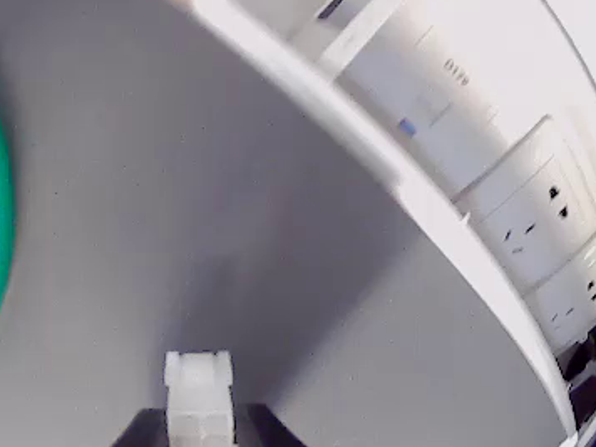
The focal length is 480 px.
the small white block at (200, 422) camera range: 2.8 in
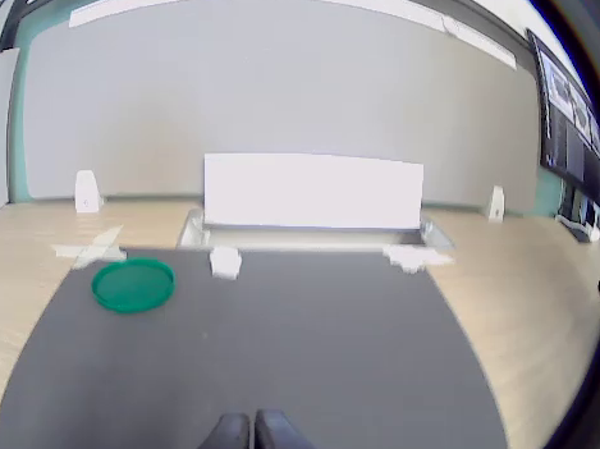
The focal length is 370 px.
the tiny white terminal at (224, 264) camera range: 14.1 in
